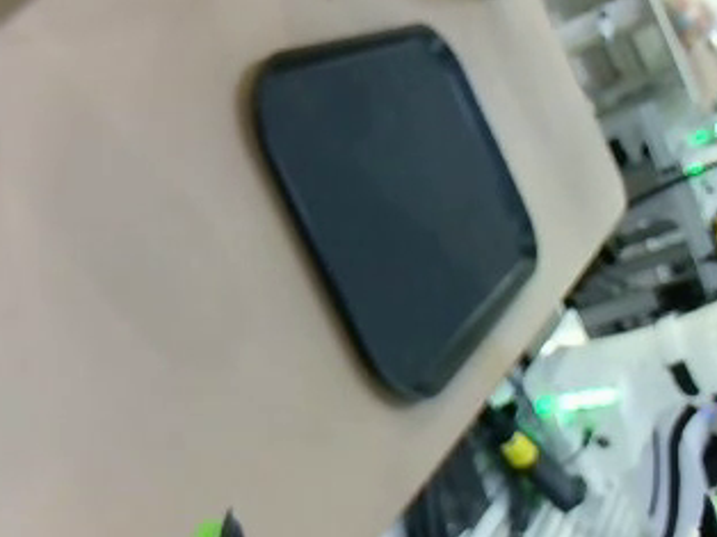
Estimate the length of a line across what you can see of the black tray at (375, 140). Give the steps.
Actual span ≈ 26.4 cm
Edges: (332, 45), (472, 348)
Span in pixels = sqrt((472 - 332)^2 + (348 - 45)^2) = 334 px
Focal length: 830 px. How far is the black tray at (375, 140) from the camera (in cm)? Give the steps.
Depth = focal length * actual span / span in pixels = 830 * 26.4 / 334 = 65.6 cm
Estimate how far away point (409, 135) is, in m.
0.696
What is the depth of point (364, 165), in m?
0.623
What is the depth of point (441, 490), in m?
0.810
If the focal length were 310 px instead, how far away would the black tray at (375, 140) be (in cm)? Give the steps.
Depth = focal length * actual span / span in pixels = 310 * 26.4 / 334 = 24.5 cm
